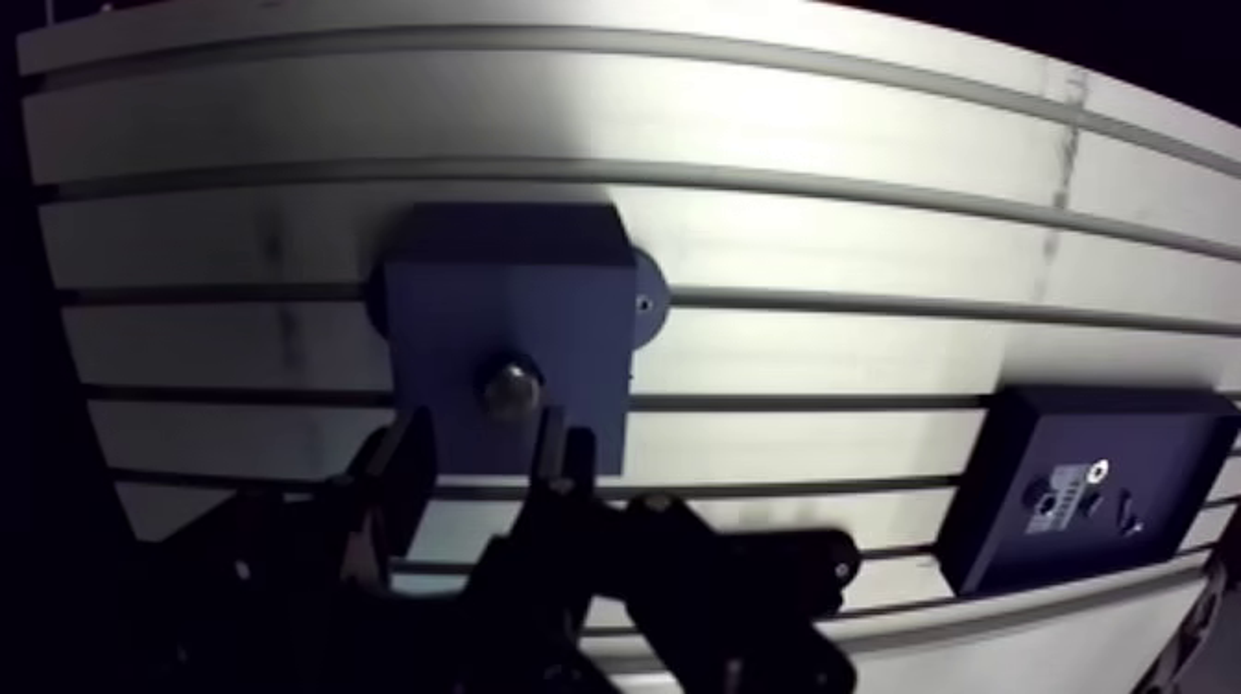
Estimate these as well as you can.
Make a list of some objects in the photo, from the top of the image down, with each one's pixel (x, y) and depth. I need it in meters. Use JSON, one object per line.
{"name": "blue box with knob", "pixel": [495, 320], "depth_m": 0.207}
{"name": "blue box with knob", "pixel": [1059, 484], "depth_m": 0.353}

